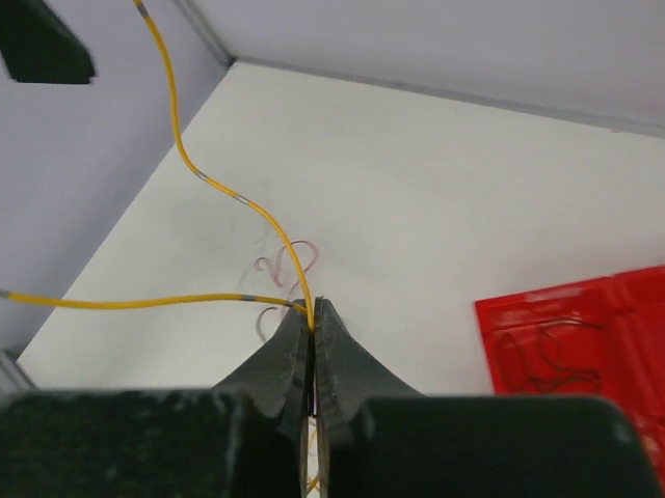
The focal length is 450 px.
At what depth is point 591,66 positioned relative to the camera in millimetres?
528

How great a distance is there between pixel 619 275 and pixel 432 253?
208 mm

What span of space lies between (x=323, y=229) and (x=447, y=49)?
29.9cm

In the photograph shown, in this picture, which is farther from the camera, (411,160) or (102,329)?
(102,329)

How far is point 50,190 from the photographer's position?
0.776 m

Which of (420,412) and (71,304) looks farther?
(71,304)

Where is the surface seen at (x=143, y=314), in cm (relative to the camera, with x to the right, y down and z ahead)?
(-30.2, 10.5, 70.2)

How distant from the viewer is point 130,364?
2.194ft

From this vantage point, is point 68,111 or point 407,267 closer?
point 407,267

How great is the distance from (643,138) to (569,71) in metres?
0.117

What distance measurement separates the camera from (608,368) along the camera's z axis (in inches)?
17.34

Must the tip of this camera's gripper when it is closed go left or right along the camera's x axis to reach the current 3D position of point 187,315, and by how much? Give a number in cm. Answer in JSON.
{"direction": "left", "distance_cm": 21.3}

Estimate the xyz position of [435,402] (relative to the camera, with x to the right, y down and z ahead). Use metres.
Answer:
(0.007, 0.011, 0.033)

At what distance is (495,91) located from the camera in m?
0.640

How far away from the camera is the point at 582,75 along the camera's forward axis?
0.544 metres

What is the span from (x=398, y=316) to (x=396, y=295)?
2.8cm

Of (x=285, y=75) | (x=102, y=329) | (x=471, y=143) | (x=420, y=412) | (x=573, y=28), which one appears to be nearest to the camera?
(x=420, y=412)

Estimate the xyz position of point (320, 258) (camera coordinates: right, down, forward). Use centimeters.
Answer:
(-1.8, 1.3, 62.5)

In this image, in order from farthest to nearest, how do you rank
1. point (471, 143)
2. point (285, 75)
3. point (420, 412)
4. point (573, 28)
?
1. point (285, 75)
2. point (471, 143)
3. point (573, 28)
4. point (420, 412)

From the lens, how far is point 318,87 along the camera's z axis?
2.576 ft

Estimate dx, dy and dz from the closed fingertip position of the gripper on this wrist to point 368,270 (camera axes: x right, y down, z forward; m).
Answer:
(0.053, 0.009, 0.441)

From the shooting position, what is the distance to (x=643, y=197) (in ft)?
1.667

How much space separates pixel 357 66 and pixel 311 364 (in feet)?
2.437

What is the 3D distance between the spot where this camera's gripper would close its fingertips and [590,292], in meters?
0.359

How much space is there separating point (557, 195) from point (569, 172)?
35 mm

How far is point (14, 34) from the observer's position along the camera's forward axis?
21.6 centimetres

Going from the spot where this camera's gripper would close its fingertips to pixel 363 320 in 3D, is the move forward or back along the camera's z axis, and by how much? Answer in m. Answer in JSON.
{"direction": "forward", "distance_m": 0.413}
